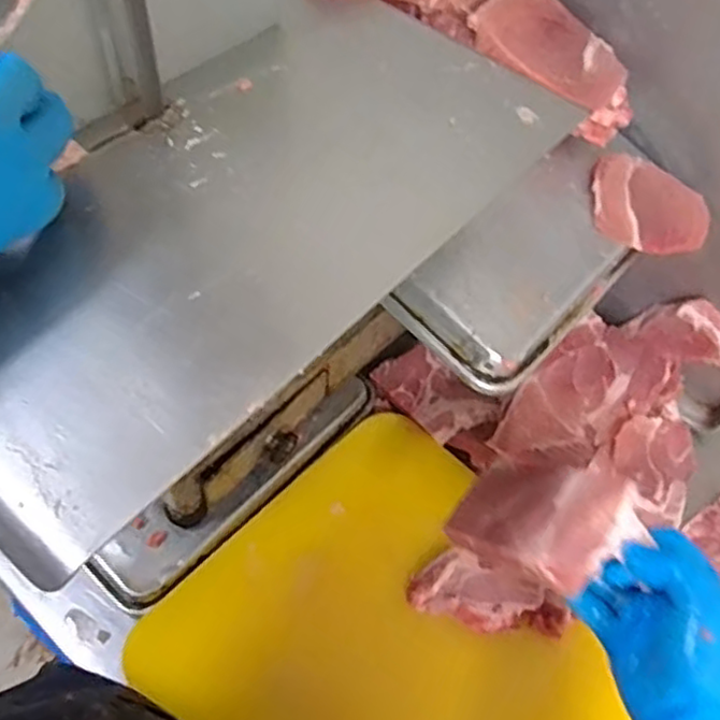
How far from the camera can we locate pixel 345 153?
41.1 cm

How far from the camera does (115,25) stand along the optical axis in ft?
1.269

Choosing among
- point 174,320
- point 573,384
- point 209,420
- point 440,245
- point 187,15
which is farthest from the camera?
point 573,384

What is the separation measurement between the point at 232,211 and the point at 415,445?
37.9cm

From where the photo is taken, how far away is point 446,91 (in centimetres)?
45.4

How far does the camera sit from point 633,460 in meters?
0.652

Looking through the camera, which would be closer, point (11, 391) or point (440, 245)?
point (11, 391)

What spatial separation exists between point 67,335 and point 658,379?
0.563m

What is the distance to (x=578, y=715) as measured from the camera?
52.9 cm

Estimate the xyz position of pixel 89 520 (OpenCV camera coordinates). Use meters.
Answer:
(-0.106, 0.063, 0.277)

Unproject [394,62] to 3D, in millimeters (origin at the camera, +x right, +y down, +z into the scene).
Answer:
(23, -197, 468)

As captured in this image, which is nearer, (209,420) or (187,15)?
(209,420)

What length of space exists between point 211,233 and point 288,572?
367 mm

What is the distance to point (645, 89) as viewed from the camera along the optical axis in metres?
0.619

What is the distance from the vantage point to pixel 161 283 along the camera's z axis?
34.7 cm

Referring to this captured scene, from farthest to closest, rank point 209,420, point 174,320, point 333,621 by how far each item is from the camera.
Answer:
1. point 333,621
2. point 174,320
3. point 209,420

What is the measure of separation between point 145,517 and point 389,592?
23.0 cm

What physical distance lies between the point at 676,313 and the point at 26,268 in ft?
1.904

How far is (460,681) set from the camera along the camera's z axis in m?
0.567

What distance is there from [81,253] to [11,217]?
0.131 feet

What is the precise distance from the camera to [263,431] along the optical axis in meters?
0.640

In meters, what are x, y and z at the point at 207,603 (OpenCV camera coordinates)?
(-0.132, 0.212, 0.614)

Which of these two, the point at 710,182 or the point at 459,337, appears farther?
the point at 710,182
